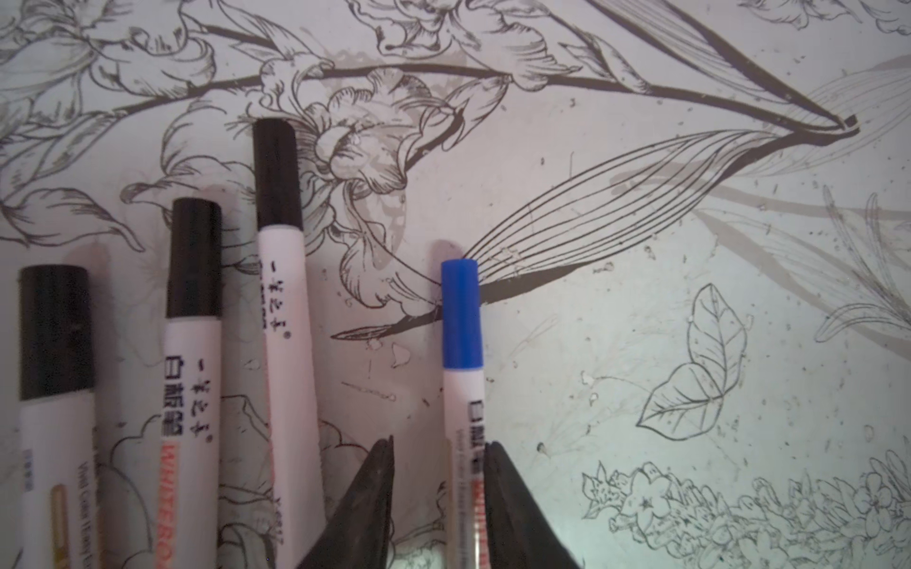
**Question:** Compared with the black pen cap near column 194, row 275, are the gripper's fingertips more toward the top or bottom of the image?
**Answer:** bottom

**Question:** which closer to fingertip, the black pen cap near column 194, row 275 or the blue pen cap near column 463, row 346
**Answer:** blue pen cap

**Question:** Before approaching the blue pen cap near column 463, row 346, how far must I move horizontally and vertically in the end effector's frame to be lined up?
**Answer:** right: 0.9 cm; up: 2.2 cm

